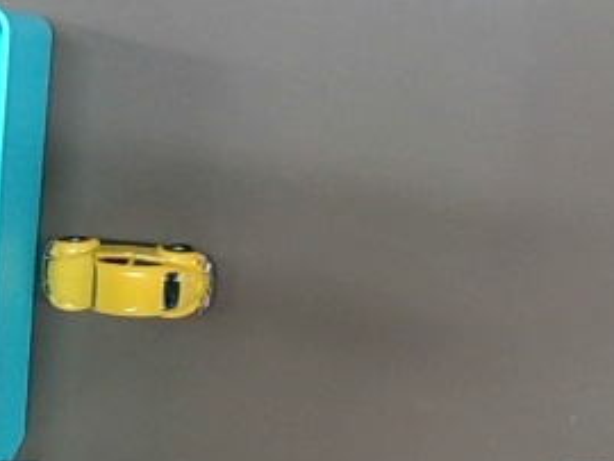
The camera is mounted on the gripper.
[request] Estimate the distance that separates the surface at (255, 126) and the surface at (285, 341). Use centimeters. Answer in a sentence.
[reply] In the real scene, the surface at (255, 126) and the surface at (285, 341) are separated by 15.2cm, point to point.
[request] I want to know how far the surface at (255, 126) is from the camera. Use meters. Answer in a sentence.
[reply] Relative to the camera, the surface at (255, 126) sits at a depth of 0.587m.
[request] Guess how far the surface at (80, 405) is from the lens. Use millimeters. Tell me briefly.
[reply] The camera is separated from the surface at (80, 405) by 642mm.
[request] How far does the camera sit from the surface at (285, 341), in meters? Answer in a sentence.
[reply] The camera sees the surface at (285, 341) at a depth of 0.624m.
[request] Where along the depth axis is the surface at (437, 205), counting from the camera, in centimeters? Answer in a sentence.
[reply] The estimated depth of the surface at (437, 205) from the camera is 59.5cm.
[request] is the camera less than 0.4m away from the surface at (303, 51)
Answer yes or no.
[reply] no
